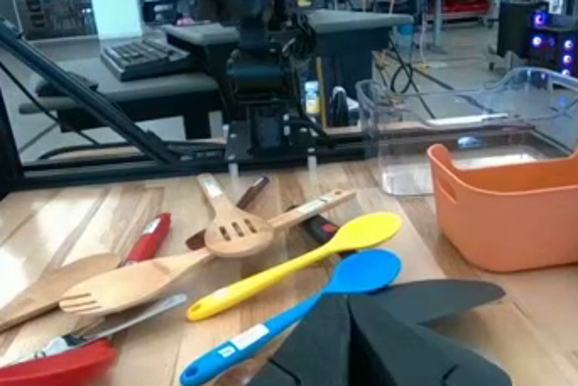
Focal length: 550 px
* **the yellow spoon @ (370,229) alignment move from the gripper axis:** 2.2 inches right, then 4.7 inches down
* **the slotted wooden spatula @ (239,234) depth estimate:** 19.4 inches
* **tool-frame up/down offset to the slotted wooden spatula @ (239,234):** 5.0 inches down
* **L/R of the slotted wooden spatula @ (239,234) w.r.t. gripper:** left
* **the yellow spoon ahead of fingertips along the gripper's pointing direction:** 14.0 inches
